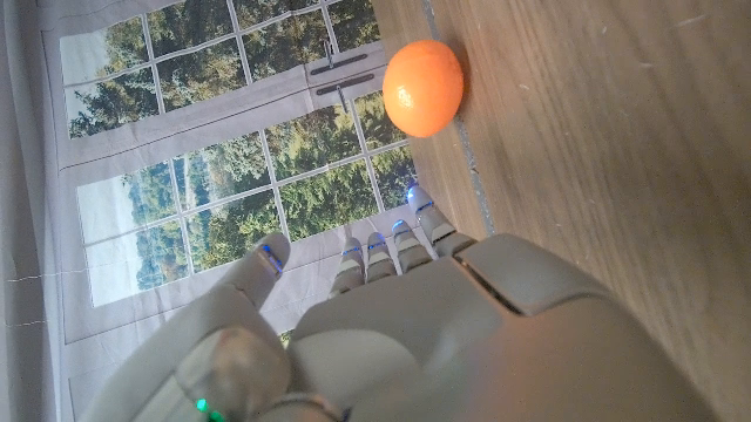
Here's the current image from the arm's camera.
[INFO] object width the orange: 2.8 in.
[INFO] estimated depth of the orange: 8.6 in.
